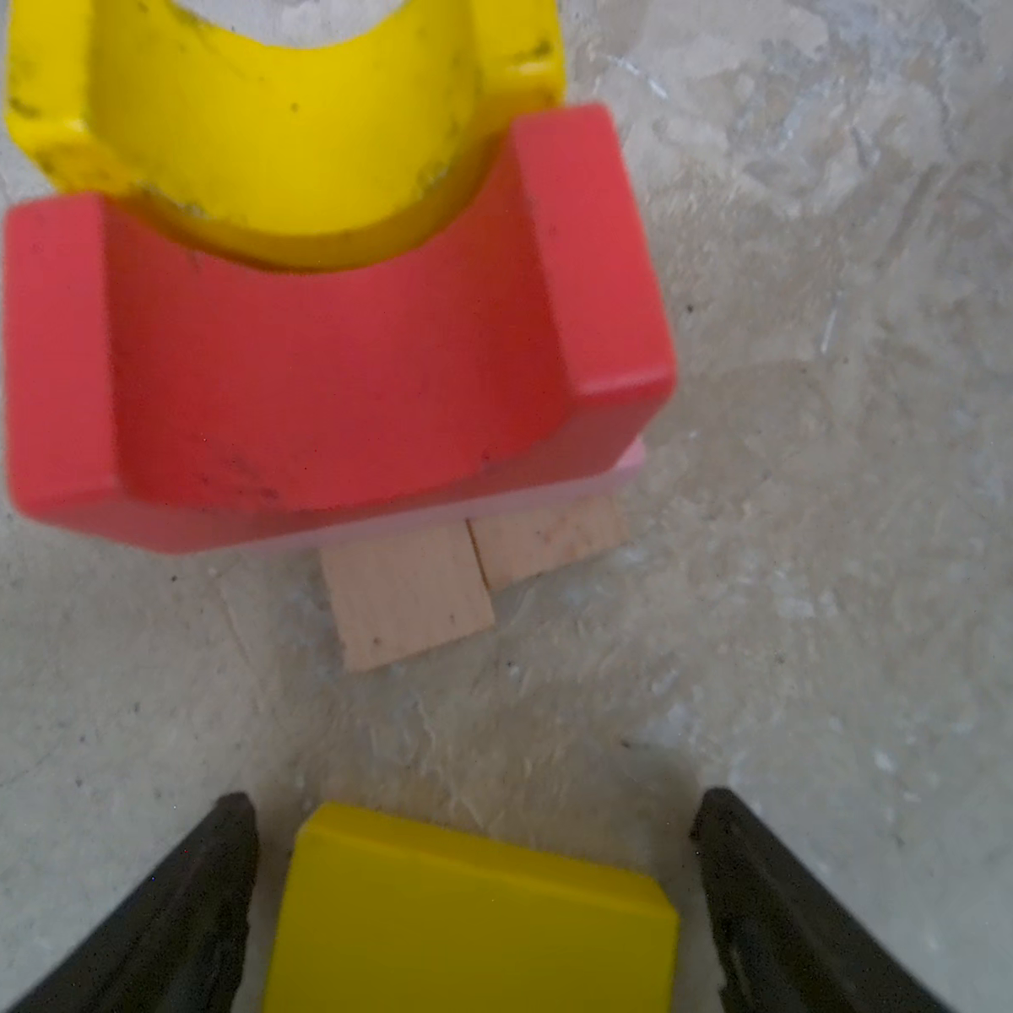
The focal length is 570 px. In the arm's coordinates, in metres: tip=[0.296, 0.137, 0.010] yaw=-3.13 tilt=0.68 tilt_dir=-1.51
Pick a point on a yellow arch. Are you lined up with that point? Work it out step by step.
Yellow arch: at (279, 115)
Spot straight below the gripper: (468, 820)
Error right in the picture ≈ -0.022 m
Error up in the picture ≈ 0.091 m
Picture right, in the arm's axes = (cos(yaw), sin(yaw)) = (cos(-3.13), sin(-3.13)) = (-1.000, -0.012)
Picture up, in the arm's axes = (-sin(yaw), cos(yaw)) = (0.012, -1.000)
Move = error right * picture right + error up * picture up = -0.022 * (-1.000, -0.012) + 0.091 * (0.012, -1.000) = (0.023, -0.091) m
Target = tip + move = (0.296, 0.137) + (0.023, -0.091) = (0.319, 0.046) m
Distance to move = sqrt(0.023^2 + (-0.091)^2) = 0.094 m
Lined up (within 0.02 m)? 0.094 >= 0.02, so no
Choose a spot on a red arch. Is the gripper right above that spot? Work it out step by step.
Red arch: at (333, 351)
Spot straight below the gripper: (468, 820)
Error right in the picture ≈ -0.014 m
Error up in the picture ≈ 0.060 m
Picture right, in the arm's axes = (cos(yaw), sin(yaw)) = (cos(-3.13), sin(-3.13)) = (-1.000, -0.012)
Picture up, in the arm's axes = (-sin(yaw), cos(yaw)) = (0.012, -1.000)
Move = error right * picture right + error up * picture up = -0.014 * (-1.000, -0.012) + 0.060 * (0.012, -1.000) = (0.015, -0.060) m
Target = tip + move = (0.296, 0.137) + (0.015, -0.060) = (0.311, 0.077) m
Distance to move = sqrt(0.015^2 + (-0.060)^2) = 0.062 m
Lined up (within 0.02 m)? 0.062 >= 0.02, so no
